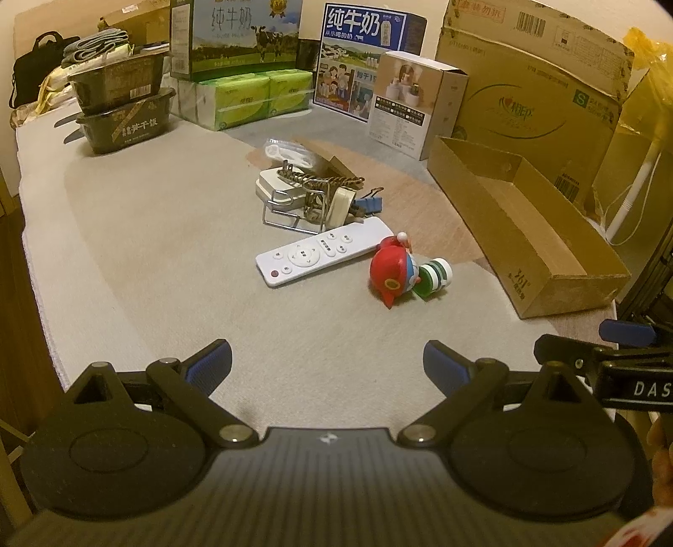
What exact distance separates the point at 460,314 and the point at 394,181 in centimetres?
25.3

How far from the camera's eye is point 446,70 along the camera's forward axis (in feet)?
1.411

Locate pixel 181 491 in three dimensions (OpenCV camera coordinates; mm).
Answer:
(-26, 40, 40)

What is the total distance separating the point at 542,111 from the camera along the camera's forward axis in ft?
1.434

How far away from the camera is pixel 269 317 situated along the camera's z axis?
26.0cm

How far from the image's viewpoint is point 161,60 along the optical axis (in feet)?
1.397

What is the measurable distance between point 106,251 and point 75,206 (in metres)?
0.141

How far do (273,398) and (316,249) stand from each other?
0.149m

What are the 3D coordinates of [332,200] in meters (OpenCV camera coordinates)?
(0.005, -0.070, 0.329)

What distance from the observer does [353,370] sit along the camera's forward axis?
23.5 centimetres

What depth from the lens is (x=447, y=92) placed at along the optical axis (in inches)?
18.56

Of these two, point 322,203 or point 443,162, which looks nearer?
point 322,203

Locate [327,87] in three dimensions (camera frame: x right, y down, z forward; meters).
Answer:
(-0.002, -0.437, 0.677)

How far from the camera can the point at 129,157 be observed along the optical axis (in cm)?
43.9

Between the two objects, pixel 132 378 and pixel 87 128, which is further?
pixel 87 128

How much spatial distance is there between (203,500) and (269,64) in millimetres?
736

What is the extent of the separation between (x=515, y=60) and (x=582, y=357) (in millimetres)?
565

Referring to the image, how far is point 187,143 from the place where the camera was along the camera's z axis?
0.488 m

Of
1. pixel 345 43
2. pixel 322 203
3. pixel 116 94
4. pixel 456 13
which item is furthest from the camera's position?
pixel 345 43

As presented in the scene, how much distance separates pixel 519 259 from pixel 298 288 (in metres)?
0.236

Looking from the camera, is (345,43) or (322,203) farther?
(345,43)

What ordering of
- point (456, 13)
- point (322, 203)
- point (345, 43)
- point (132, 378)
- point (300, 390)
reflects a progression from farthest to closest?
point (345, 43)
point (456, 13)
point (322, 203)
point (300, 390)
point (132, 378)

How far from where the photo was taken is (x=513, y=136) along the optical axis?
507 millimetres
